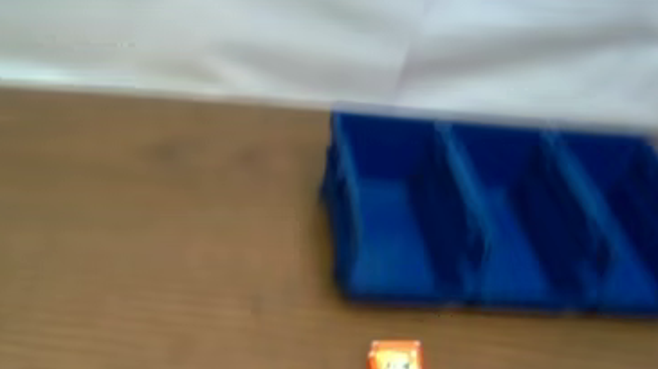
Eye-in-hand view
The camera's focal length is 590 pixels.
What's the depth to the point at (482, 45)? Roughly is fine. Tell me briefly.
65 cm, roughly.
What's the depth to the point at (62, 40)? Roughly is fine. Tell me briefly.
58 cm, roughly.
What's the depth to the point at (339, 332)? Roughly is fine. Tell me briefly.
45 cm, roughly.
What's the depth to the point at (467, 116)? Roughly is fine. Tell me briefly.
71 cm, roughly.
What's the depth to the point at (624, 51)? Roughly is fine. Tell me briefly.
68 cm, roughly.
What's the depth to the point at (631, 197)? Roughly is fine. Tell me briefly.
59 cm, roughly.
